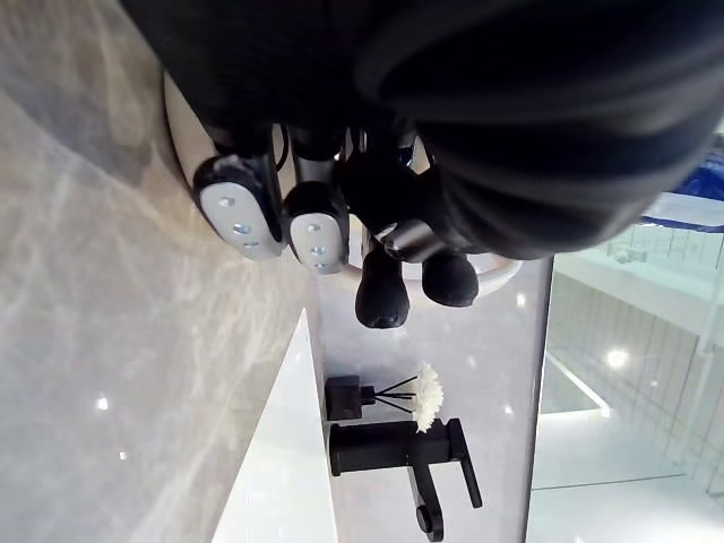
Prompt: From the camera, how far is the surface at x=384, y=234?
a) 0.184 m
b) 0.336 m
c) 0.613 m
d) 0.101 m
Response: d)

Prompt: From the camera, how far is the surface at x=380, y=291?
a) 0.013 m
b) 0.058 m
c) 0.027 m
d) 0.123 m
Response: d)

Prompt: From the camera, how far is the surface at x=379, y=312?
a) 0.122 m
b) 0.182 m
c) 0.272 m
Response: a)

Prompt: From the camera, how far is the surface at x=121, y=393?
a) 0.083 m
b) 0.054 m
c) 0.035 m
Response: a)

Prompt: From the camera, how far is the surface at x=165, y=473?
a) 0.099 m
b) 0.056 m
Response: a)

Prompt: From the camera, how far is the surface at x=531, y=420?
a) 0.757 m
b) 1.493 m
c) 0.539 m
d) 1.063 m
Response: c)

